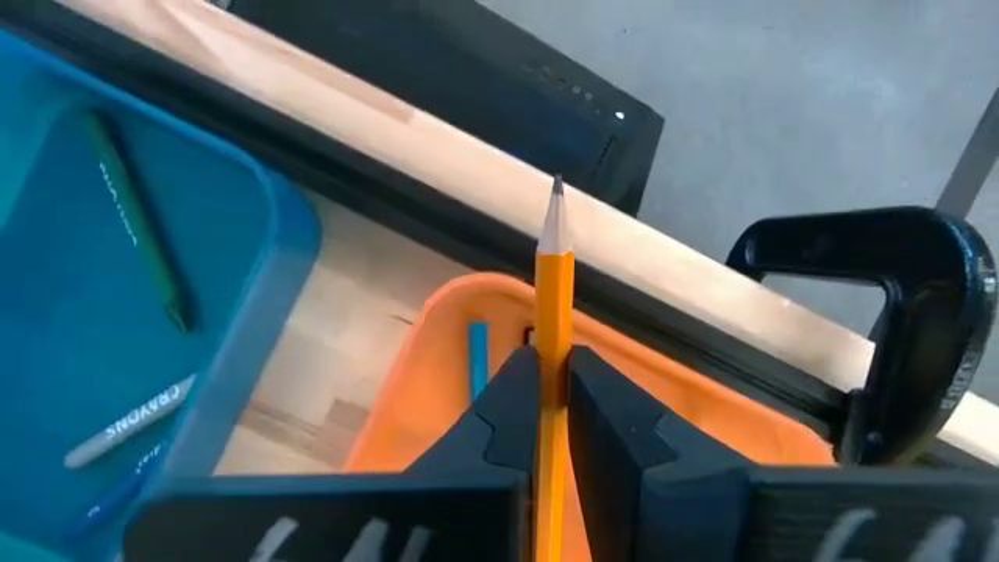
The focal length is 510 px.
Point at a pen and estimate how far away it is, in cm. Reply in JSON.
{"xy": [119, 184], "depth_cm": 18.5}
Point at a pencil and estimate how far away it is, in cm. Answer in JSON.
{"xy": [553, 259], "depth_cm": 9.6}
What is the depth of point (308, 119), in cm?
18.5
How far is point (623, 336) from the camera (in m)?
0.182
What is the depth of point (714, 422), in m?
0.203
